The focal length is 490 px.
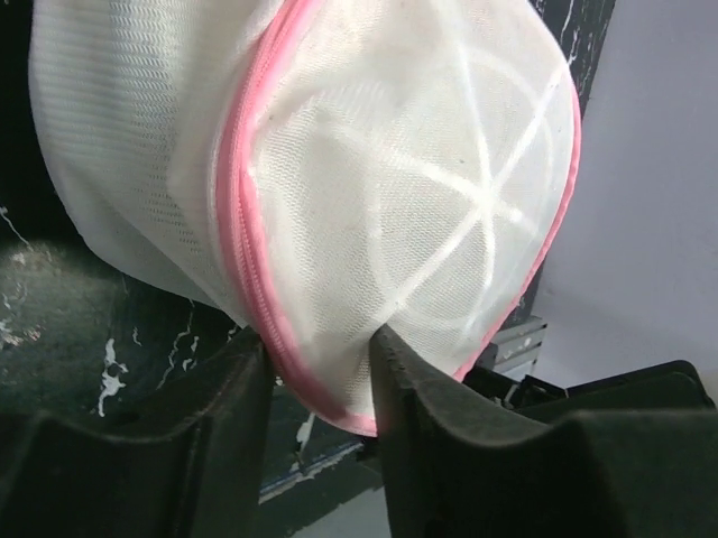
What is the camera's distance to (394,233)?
0.136m

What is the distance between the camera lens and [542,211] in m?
0.177

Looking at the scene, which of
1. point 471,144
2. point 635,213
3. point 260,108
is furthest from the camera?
point 635,213

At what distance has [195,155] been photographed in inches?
4.35

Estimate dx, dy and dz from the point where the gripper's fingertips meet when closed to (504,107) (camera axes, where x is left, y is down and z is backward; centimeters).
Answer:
(-5.7, -6.9, -0.5)

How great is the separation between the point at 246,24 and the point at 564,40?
513 millimetres

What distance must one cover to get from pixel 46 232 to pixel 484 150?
155mm

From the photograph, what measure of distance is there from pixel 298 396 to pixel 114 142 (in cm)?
8.3

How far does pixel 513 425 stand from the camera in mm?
73

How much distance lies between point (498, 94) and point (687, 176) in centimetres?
60.1

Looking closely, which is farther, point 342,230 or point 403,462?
point 342,230

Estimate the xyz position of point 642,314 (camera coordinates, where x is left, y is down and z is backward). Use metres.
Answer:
(-0.370, 0.060, -0.655)

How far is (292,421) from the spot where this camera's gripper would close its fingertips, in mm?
192

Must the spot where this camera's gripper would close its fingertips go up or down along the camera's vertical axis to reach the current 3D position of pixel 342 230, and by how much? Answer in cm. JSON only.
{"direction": "up", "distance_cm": 2.9}

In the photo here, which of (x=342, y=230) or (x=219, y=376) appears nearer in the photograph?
(x=219, y=376)

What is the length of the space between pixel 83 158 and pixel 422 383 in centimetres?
10.2

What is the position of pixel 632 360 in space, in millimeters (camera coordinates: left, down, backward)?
(-363, 122, -664)

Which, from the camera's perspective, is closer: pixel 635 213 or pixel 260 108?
pixel 260 108

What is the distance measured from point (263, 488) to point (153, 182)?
9.89 inches

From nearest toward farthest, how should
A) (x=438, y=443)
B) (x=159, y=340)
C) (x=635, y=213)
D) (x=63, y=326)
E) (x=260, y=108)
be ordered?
(x=438, y=443)
(x=260, y=108)
(x=63, y=326)
(x=159, y=340)
(x=635, y=213)

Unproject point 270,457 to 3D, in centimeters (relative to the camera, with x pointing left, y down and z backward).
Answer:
(5.7, 12.3, -31.0)

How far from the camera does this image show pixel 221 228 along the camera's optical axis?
4.33 inches

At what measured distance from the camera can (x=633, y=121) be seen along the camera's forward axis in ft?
2.163

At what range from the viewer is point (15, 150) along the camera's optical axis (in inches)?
6.08

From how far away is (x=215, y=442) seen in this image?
69 millimetres

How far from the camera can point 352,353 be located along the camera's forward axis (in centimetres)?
13.8

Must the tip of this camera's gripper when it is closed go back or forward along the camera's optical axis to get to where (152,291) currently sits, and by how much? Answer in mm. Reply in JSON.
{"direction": "forward", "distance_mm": 60}
